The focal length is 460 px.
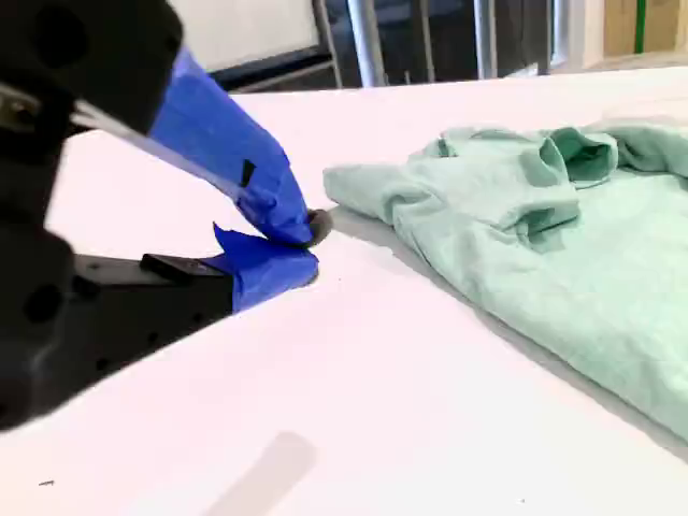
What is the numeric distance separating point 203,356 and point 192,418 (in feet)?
0.107

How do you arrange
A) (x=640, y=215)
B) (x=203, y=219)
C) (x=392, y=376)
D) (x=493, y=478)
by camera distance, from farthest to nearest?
(x=203, y=219)
(x=640, y=215)
(x=392, y=376)
(x=493, y=478)

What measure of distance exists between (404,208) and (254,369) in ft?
0.368

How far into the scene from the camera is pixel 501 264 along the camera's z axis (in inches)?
7.30

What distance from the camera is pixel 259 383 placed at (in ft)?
0.547

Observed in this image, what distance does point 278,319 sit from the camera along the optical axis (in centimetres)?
19.8

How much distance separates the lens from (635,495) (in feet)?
0.369

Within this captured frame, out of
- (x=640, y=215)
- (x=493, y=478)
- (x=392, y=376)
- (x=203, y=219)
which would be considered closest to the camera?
(x=493, y=478)

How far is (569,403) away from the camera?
138mm

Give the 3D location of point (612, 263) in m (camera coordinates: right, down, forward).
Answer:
(0.100, 0.007, 0.192)

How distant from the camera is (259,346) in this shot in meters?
0.185

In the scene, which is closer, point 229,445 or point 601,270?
point 229,445

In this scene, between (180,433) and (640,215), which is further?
(640,215)

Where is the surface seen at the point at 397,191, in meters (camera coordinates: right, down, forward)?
(0.015, -0.032, 0.238)

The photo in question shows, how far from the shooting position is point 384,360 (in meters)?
0.166

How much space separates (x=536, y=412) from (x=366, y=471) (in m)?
0.052

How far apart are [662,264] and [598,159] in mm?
99

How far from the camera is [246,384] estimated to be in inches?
6.59

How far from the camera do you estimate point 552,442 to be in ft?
0.419

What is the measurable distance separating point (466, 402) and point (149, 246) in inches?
8.93

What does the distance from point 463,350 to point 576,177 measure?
0.154m

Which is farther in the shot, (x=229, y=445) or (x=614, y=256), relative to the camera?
(x=614, y=256)

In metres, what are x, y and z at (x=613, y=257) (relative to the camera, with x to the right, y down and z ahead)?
(0.102, 0.004, 0.195)
